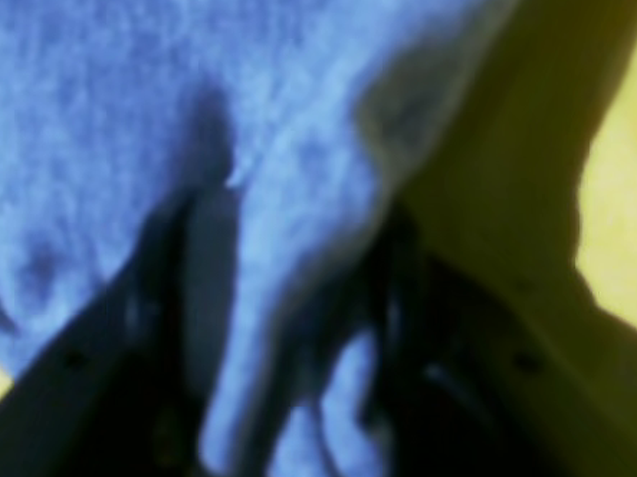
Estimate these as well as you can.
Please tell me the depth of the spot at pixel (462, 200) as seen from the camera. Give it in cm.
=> 10.1 centimeters.
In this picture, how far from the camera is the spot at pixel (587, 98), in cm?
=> 9.8 centimeters.
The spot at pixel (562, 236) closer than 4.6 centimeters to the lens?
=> No.
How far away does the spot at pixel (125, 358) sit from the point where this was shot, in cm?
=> 8.2 centimeters.
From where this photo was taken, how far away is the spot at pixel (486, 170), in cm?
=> 10.0 centimeters.
